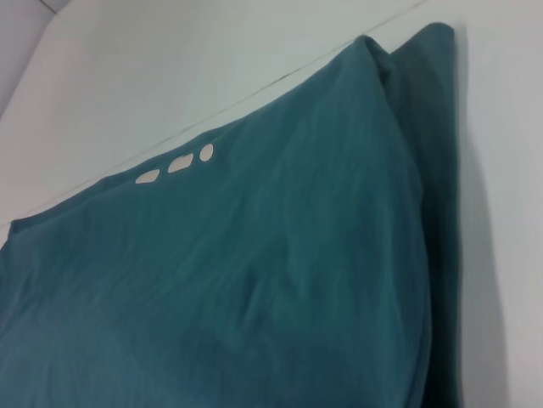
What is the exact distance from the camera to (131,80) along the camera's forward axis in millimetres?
628

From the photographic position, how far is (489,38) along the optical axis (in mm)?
290

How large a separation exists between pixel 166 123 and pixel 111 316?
20.3 centimetres

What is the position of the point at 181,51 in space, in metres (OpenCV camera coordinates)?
(-0.104, -0.170, 0.571)

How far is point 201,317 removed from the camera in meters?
0.328

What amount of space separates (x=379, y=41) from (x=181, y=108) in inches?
8.73

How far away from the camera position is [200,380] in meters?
0.300

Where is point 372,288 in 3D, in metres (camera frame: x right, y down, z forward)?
(0.047, 0.040, 0.252)

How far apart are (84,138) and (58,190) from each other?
0.239ft

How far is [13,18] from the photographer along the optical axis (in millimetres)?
1053

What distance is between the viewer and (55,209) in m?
0.577

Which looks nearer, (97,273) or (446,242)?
(446,242)

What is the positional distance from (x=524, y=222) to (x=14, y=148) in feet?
2.599

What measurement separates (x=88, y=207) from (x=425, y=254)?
0.365 m

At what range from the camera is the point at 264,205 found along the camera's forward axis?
0.342m

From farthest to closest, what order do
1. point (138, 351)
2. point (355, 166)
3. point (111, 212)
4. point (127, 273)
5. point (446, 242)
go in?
point (111, 212) > point (127, 273) > point (138, 351) > point (355, 166) > point (446, 242)

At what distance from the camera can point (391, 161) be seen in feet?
0.932

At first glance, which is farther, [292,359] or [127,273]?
[127,273]

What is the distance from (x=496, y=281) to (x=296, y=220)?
0.127 meters

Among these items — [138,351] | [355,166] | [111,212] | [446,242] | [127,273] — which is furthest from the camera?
[111,212]

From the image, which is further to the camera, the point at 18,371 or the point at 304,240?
the point at 18,371

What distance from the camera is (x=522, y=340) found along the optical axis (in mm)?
203

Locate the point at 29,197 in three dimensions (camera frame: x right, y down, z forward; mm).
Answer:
(-313, -10, 657)
